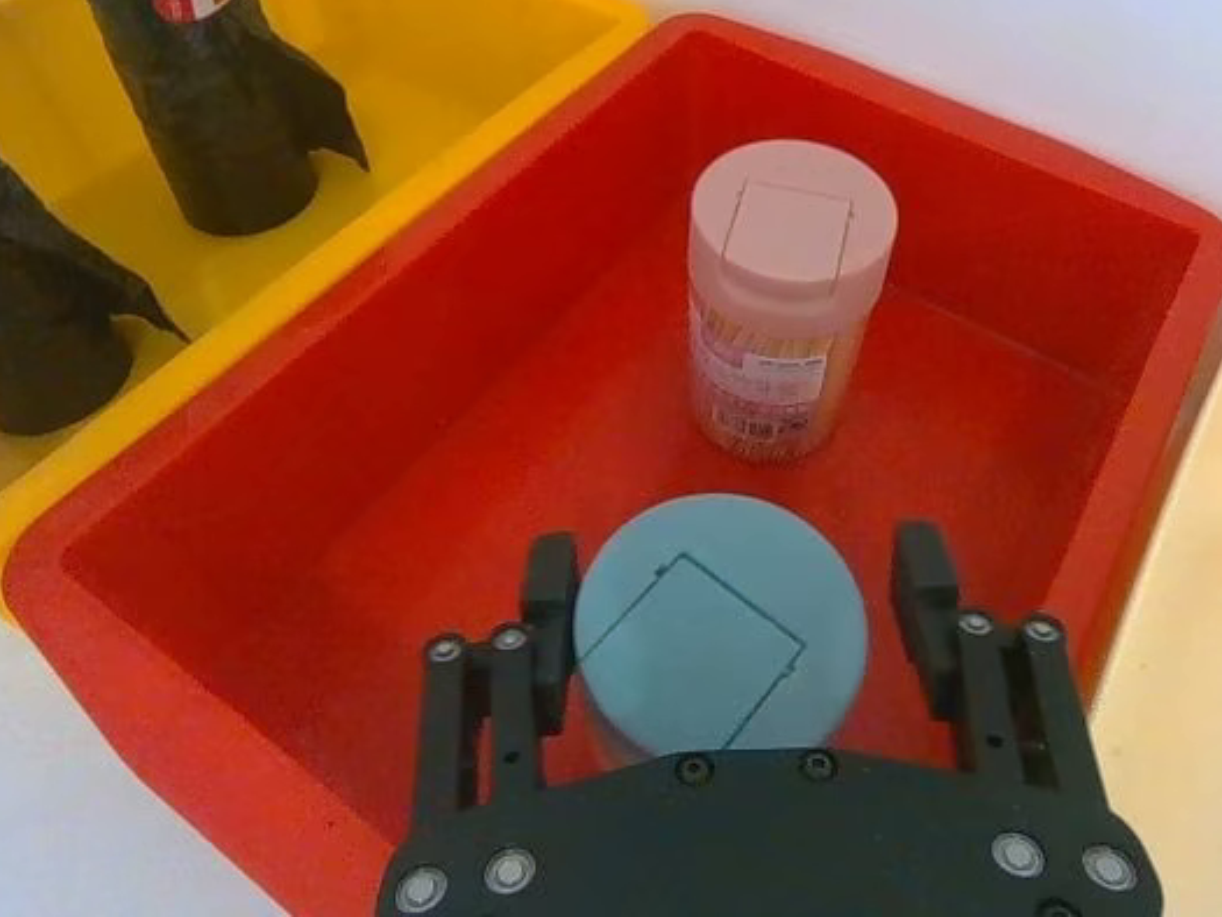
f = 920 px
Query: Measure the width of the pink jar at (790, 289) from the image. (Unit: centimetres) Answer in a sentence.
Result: The real-world width of the pink jar at (790, 289) is close to 4.7 cm.
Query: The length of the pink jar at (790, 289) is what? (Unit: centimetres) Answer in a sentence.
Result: Physically, the pink jar at (790, 289) is about 8.7 cm in length.
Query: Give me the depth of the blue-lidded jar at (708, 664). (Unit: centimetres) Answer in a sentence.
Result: The z-distance from the camera to the blue-lidded jar at (708, 664) is 15.3 cm.
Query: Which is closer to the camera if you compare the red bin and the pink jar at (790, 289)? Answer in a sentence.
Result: Of the two, the red bin and the pink jar at (790, 289), the one nearest the camera is the pink jar.
